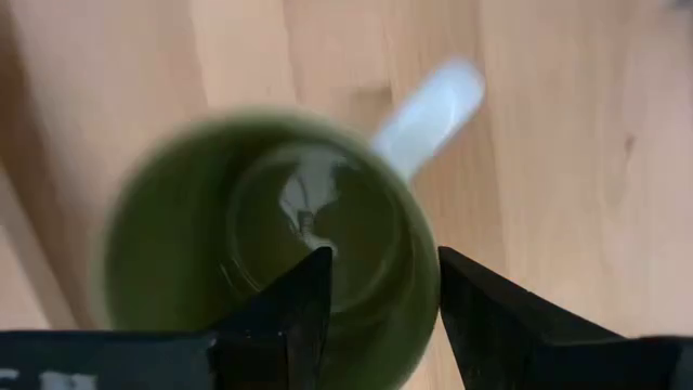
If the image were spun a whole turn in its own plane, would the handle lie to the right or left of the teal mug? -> Right
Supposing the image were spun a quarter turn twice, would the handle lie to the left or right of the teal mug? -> Left
